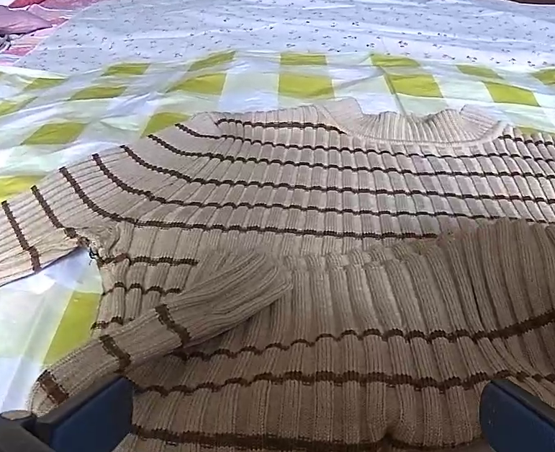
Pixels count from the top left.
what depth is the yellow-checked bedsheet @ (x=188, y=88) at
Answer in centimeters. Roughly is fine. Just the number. 54
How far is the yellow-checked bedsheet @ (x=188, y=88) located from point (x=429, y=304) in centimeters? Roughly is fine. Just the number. 38
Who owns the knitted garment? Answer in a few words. Can't tell from the photo.
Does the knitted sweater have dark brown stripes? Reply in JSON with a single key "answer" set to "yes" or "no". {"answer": "yes"}
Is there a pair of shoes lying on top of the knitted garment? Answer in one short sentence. No, there are no shoes on the garment.
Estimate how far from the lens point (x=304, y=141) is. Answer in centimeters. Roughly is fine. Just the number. 42
